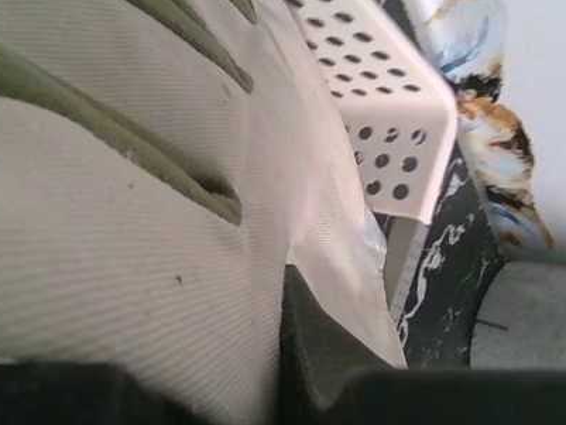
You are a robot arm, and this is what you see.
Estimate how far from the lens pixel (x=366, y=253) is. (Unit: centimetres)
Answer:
20.2cm
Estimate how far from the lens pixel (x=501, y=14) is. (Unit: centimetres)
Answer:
38.3cm
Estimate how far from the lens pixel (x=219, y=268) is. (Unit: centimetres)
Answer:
8.6cm
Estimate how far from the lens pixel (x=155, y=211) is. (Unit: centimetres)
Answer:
7.7cm
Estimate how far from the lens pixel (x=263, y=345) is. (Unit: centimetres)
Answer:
9.1cm
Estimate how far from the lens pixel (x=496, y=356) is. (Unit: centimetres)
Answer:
49.2cm
